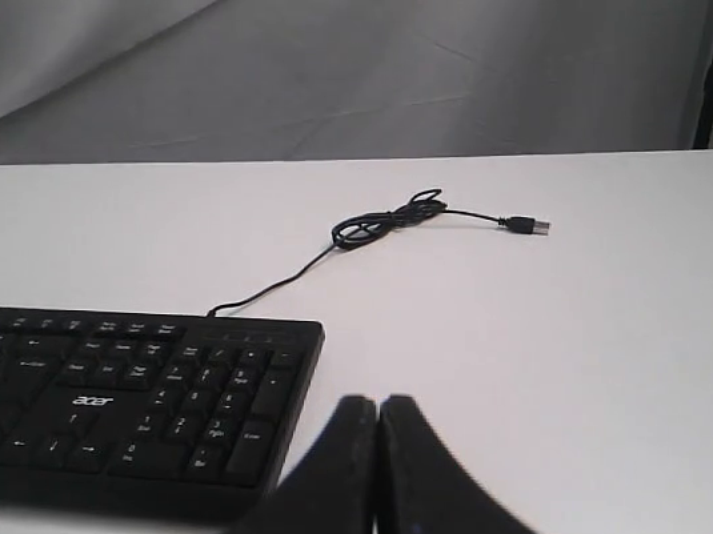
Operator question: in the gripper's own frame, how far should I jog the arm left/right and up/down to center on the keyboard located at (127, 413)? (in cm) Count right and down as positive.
[-12, 9]
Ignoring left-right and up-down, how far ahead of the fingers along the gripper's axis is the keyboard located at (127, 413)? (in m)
0.18
